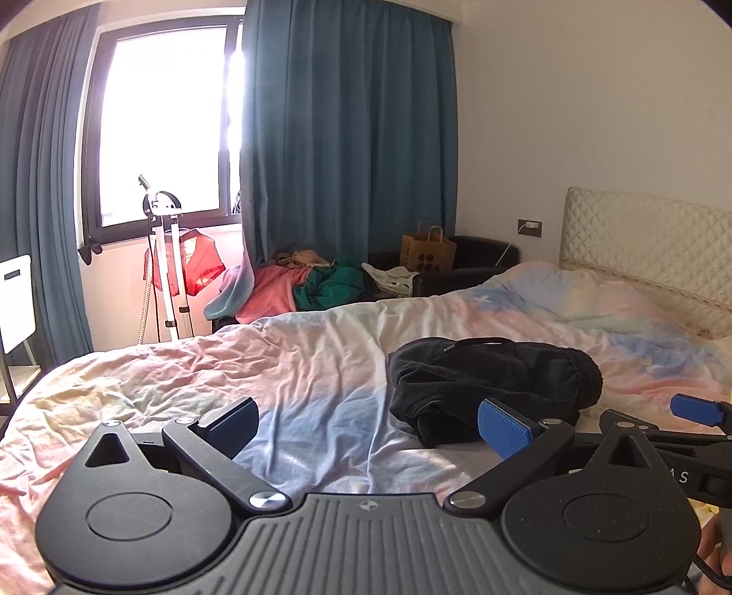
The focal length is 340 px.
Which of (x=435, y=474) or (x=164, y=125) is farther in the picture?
(x=164, y=125)

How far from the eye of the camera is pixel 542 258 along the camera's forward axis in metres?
1.64

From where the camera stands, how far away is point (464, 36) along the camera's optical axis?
5.515ft

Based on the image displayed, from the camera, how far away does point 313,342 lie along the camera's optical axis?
0.81m

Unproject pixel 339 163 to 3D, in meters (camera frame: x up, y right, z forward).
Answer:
(0.895, -0.166, 1.824)

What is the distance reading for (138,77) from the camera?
1.32 m

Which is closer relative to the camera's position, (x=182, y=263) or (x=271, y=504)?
(x=271, y=504)

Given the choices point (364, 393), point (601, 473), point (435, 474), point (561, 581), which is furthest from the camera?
point (364, 393)

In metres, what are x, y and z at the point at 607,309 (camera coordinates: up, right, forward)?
(0.031, 0.731, 0.866)

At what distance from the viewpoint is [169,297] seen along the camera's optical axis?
124.1 centimetres

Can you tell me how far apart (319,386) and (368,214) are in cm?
150.8

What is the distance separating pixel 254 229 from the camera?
158.6 cm

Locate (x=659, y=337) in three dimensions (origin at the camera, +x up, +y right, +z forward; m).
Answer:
(-0.049, 0.818, 0.708)

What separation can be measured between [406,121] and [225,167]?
1144mm

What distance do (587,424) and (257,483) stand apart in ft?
2.01

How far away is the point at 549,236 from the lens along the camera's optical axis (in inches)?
61.76

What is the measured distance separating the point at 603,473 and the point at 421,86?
2400 mm

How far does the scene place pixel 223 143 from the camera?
5.544 ft

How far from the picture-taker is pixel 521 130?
1.56m

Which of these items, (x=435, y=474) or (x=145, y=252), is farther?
(x=145, y=252)

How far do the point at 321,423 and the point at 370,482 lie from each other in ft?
0.50

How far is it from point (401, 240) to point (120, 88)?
6.765 feet

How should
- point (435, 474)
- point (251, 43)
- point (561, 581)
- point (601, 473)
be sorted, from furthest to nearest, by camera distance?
point (251, 43) > point (435, 474) > point (601, 473) > point (561, 581)
